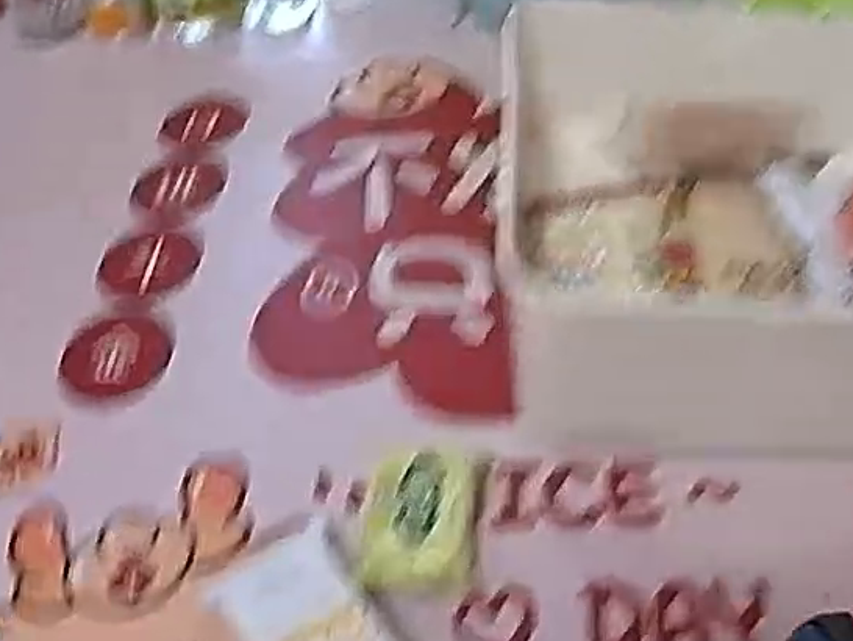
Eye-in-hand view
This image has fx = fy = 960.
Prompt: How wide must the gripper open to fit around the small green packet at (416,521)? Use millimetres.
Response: 44 mm

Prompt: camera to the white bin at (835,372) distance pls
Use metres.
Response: 0.326 m

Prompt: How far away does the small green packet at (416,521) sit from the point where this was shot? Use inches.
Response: 13.5 in

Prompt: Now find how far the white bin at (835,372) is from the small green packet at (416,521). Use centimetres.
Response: 16.4 cm

